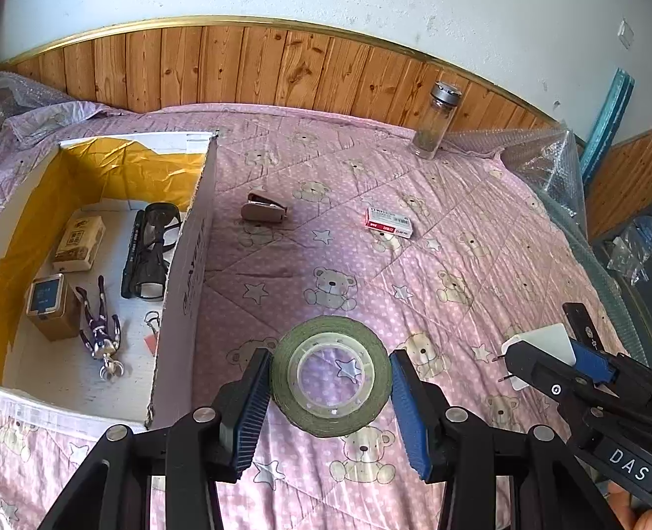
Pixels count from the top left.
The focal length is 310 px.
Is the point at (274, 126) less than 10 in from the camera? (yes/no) No
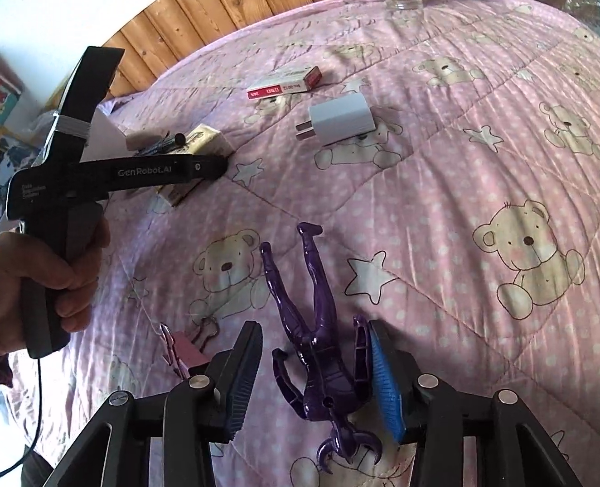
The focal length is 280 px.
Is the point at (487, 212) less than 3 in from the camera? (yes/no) No
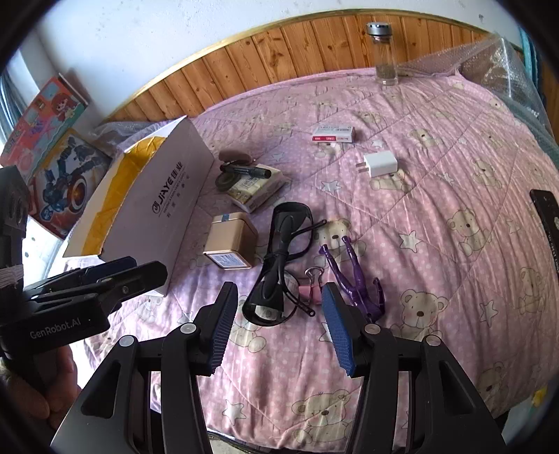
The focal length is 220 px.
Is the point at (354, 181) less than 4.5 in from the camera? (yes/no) No
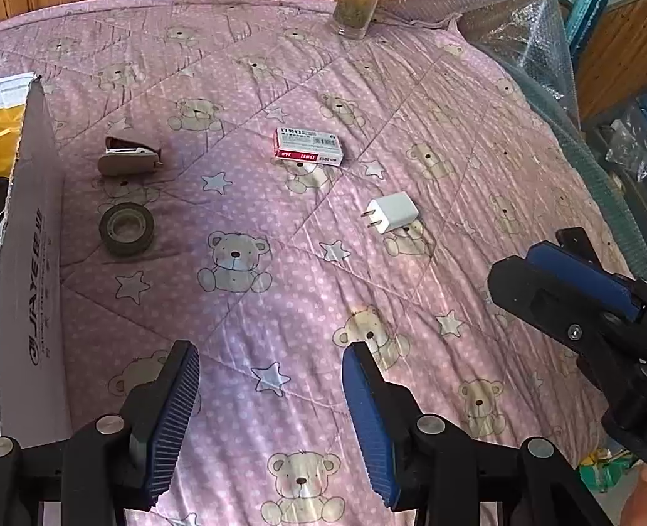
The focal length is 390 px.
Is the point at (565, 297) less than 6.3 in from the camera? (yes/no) Yes
